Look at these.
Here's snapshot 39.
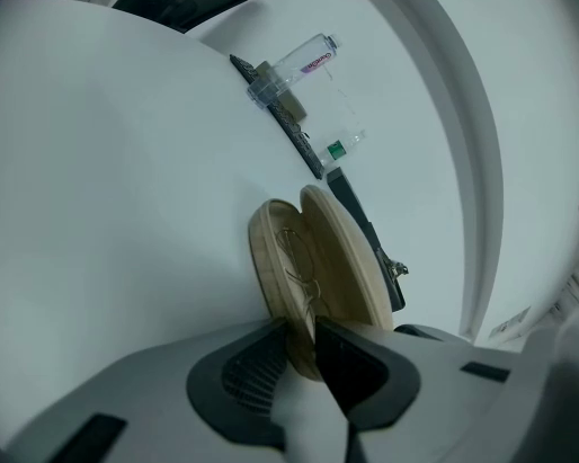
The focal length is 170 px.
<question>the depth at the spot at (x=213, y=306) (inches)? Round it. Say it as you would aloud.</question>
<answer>Four inches</answer>
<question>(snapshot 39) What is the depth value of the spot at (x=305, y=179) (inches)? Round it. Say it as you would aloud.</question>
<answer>Fifteen inches</answer>
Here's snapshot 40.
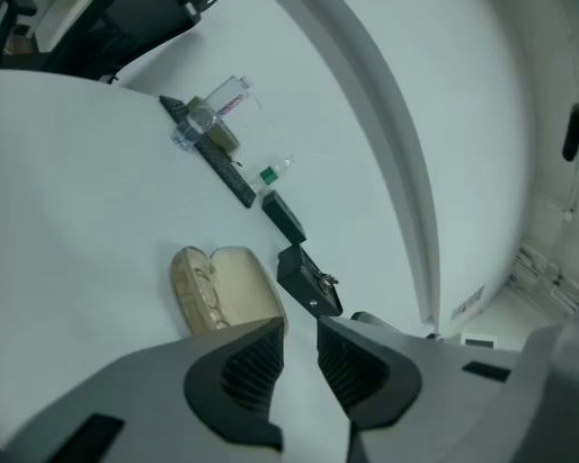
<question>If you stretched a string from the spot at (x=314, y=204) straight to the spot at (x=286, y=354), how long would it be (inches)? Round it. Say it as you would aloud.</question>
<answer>Twenty-seven inches</answer>
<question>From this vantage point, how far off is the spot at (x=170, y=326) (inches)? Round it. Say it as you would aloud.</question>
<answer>Six inches</answer>
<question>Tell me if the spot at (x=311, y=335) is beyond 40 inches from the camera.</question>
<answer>Nope</answer>
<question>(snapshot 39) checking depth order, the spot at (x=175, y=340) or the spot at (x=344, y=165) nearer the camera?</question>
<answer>The spot at (x=175, y=340)</answer>
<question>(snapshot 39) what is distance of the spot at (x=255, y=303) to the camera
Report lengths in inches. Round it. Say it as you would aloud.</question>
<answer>Five inches</answer>
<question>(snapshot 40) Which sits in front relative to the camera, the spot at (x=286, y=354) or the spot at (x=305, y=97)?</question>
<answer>The spot at (x=286, y=354)</answer>
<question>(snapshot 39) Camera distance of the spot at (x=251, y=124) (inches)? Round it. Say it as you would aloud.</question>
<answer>Ten inches</answer>
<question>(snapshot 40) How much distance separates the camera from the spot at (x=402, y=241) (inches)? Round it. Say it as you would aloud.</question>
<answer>Thirty-nine inches</answer>
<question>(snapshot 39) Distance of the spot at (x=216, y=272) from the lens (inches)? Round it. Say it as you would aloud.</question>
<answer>Four inches</answer>
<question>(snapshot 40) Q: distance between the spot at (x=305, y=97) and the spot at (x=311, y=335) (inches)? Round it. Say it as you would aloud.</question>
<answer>Thirty-four inches</answer>
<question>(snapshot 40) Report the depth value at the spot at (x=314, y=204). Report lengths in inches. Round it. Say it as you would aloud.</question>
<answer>Thirty-three inches</answer>
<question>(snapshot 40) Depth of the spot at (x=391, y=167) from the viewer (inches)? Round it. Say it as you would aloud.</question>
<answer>Thirty inches</answer>
